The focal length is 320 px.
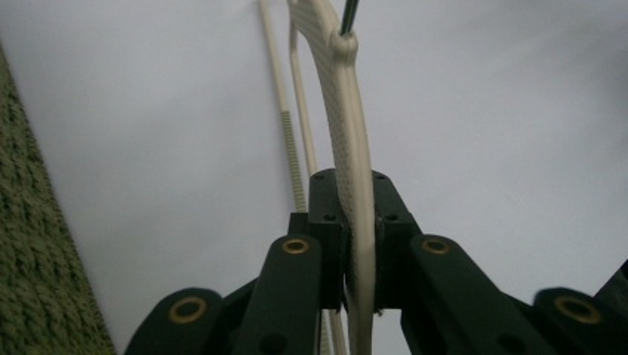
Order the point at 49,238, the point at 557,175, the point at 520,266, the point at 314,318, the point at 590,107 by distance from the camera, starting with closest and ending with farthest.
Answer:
the point at 314,318 → the point at 49,238 → the point at 520,266 → the point at 557,175 → the point at 590,107

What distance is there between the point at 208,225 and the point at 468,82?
229mm

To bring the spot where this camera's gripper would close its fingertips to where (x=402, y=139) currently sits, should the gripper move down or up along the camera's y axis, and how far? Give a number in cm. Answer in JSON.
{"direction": "up", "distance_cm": 3.4}

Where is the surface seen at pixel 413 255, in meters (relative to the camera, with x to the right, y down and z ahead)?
(0.021, 0.017, 0.069)

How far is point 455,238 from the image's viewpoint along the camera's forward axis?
199mm

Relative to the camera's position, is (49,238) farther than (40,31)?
No

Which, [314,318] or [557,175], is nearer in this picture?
[314,318]

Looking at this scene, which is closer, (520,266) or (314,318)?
(314,318)

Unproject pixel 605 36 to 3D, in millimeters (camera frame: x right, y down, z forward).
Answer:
(283, -138, 311)

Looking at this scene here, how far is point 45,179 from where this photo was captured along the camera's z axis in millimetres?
179

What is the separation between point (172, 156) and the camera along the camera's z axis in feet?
0.66

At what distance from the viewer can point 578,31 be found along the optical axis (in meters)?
0.31

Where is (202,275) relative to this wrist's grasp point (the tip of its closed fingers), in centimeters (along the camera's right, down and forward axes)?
(-7.0, 4.5, 5.9)

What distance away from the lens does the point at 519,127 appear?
0.25m

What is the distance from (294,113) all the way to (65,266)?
0.513 ft

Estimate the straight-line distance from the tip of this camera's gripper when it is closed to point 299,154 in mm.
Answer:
104

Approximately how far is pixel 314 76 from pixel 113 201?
16.0 cm

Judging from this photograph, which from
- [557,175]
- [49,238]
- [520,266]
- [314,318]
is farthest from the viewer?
[557,175]

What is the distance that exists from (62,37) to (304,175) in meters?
0.21

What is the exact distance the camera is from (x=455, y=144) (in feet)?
0.76

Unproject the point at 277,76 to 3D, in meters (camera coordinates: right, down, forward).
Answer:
(-0.027, -0.076, 0.239)

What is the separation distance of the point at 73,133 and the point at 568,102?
0.37 metres

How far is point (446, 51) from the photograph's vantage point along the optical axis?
0.907ft

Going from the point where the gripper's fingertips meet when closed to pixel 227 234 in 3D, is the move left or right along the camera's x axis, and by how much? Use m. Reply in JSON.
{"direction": "left", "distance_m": 0.059}

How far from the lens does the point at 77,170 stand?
0.19m

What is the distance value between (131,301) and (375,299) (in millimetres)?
141

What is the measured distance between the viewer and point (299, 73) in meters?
0.24
